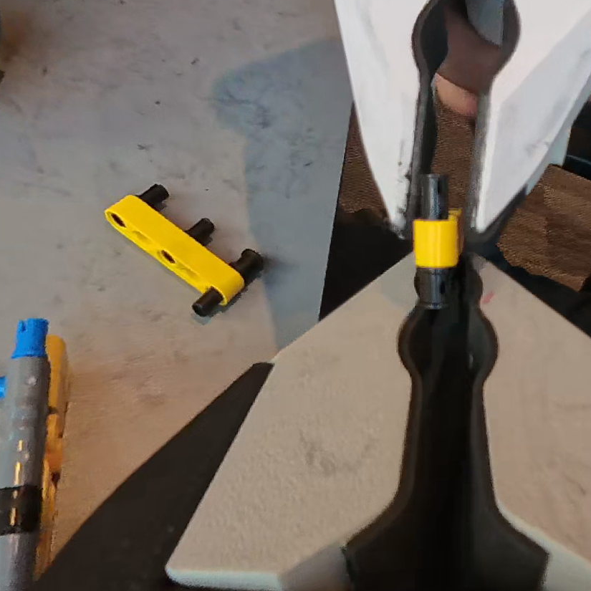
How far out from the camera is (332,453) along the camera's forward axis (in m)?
0.080

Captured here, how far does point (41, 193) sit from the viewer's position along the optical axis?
17.9cm

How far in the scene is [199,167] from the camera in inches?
7.76

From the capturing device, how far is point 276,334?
17.4 cm

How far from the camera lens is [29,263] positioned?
16.8 centimetres
